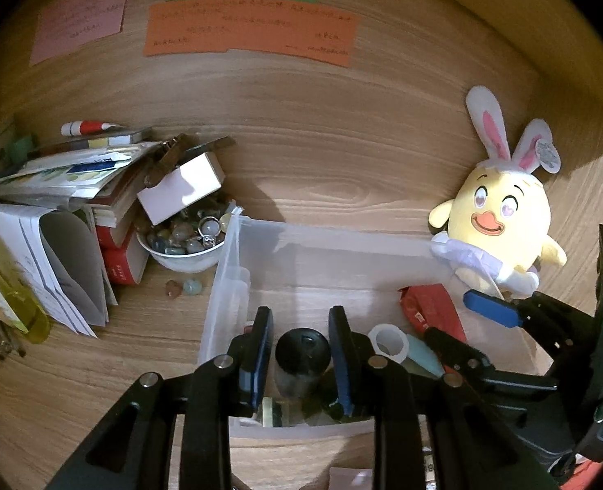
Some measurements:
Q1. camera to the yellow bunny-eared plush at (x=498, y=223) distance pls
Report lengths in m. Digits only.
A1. 0.228

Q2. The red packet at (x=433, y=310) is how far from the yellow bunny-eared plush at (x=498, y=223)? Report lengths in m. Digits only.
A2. 0.134

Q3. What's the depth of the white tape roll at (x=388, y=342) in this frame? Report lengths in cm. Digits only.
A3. 19.6

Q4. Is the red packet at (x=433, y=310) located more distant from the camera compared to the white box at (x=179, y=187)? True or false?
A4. True

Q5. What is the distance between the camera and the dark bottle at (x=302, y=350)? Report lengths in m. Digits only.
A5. 0.106

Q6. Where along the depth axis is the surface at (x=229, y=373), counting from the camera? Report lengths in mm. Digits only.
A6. 70

